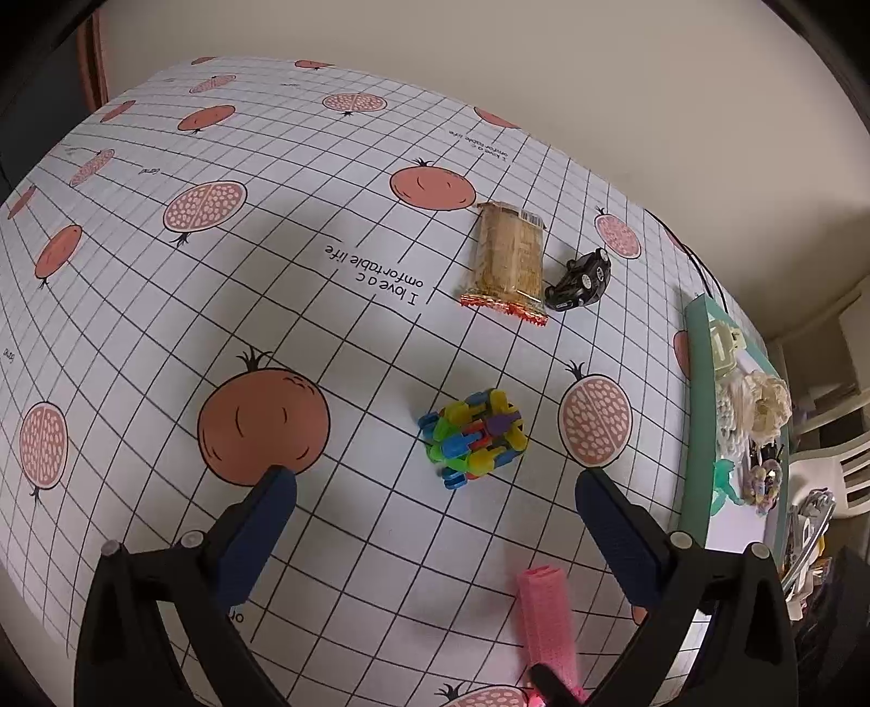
Scanning this photo from top to bottom, which of the black toy car or the colourful block toy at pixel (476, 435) do you reach last?
Answer:
The colourful block toy
Which side should I shove the black toy car from, left or right, so it slides out of the frame across the closer side edge?
Answer:
Left
To fix the centring error on the black toy car, should the camera be rotated right or left?
Answer:
Right
If pixel rows were numbered from the bottom of the photo upward, which of the colourful block toy or the black toy car would sit on a higher-numbered row?
Answer:
The black toy car
